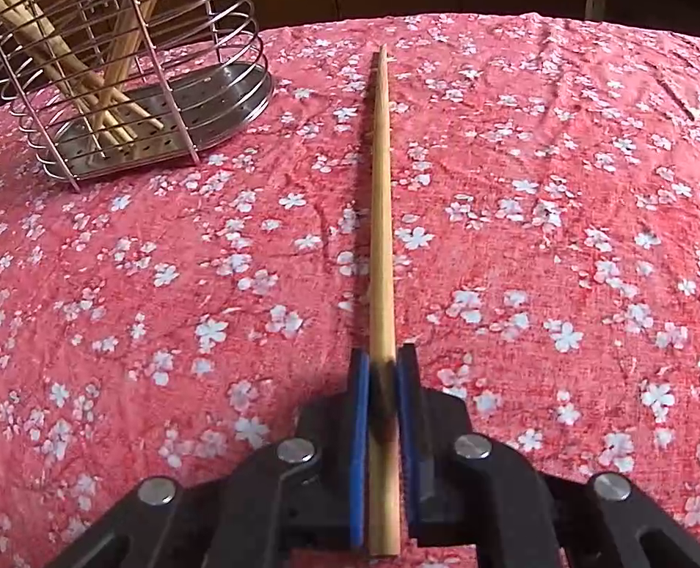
When the surface at <436, 538> and the worktop located at <678, 230> are compared by distance to the camera, the closer is the surface at <436, 538>.
When the surface at <125, 303> and the surface at <610, 17> are compared by distance to the camera, the closer is the surface at <125, 303>.
When the surface at <624, 375> and the surface at <626, 32> are compared by distance to the camera, the closer is the surface at <624, 375>.
